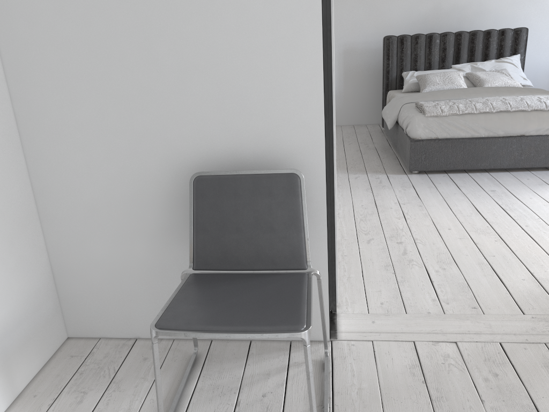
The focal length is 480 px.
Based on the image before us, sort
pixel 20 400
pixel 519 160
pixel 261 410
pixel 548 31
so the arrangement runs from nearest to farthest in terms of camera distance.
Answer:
1. pixel 261 410
2. pixel 20 400
3. pixel 519 160
4. pixel 548 31

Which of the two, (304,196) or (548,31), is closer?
(304,196)

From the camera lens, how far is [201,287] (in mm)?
1634

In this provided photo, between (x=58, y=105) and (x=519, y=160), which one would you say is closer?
(x=58, y=105)

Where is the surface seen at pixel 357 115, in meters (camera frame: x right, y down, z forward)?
(1.16, -1.24, 6.62)

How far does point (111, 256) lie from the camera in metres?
2.02

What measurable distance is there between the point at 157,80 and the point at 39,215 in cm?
78

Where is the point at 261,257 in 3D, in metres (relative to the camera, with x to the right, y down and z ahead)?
(-0.05, 0.19, 1.73)

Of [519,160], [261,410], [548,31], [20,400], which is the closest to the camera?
[261,410]

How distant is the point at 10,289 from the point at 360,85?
551cm

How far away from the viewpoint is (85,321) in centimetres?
215

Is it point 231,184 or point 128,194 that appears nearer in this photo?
point 231,184

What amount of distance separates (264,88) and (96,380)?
1.32 m

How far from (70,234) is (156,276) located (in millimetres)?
399

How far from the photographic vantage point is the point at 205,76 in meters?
1.72

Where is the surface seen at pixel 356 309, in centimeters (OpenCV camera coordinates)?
(39, 50, 226)

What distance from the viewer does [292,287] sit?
5.23ft

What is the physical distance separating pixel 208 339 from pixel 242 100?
1.06m

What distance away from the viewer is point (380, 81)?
21.1ft

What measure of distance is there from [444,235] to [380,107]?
3.90 meters

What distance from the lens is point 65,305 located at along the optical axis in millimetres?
2127

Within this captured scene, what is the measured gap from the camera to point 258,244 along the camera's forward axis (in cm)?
173

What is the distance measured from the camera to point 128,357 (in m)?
2.02
